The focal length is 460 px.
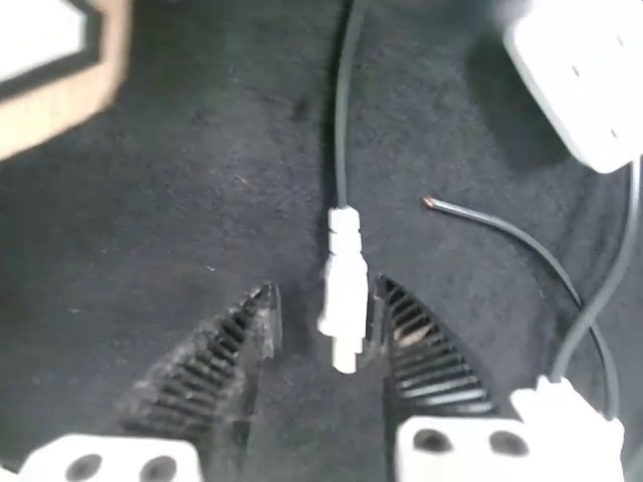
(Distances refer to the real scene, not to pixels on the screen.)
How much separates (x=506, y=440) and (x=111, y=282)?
125 mm

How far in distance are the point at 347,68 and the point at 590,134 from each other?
0.074 m

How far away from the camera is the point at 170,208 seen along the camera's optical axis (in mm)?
144

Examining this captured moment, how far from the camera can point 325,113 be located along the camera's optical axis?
140 millimetres

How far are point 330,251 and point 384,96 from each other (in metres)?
0.053

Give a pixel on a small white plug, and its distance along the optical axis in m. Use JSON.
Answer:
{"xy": [344, 261], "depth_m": 0.150}

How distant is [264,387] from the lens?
0.171 m

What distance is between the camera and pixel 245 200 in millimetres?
146

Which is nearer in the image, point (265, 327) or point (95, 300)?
point (265, 327)

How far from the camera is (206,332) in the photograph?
106 mm

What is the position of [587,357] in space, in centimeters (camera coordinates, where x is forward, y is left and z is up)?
(18.3, -10.9, -5.0)

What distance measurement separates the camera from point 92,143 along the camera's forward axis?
0.134 m

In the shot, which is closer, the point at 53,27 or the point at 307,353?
the point at 53,27

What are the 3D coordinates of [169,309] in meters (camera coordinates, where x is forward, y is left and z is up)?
(0.156, 0.050, -0.026)

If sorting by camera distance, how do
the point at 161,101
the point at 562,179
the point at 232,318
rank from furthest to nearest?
the point at 562,179
the point at 161,101
the point at 232,318

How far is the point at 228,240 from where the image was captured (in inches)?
5.89

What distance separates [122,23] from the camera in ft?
0.413

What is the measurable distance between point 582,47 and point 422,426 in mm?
111
